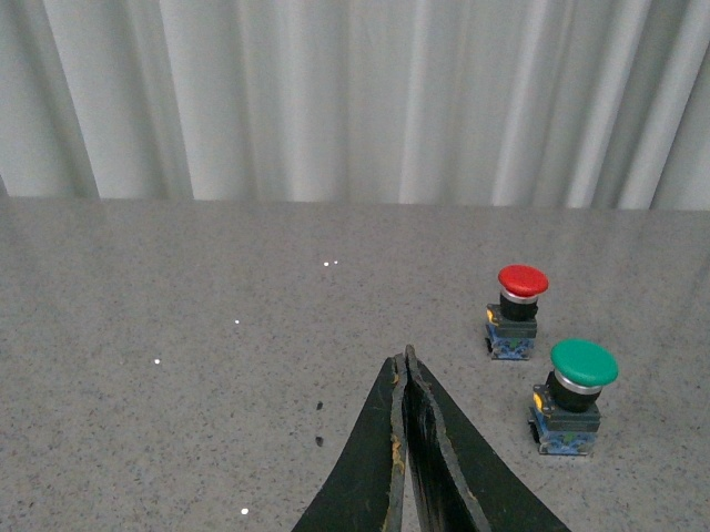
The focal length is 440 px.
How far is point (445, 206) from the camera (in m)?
0.664
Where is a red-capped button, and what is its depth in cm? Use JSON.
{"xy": [521, 279], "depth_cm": 34.2}
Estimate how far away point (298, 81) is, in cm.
58.4
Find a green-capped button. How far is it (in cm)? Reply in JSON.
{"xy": [582, 360], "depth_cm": 26.4}
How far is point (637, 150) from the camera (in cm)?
62.8
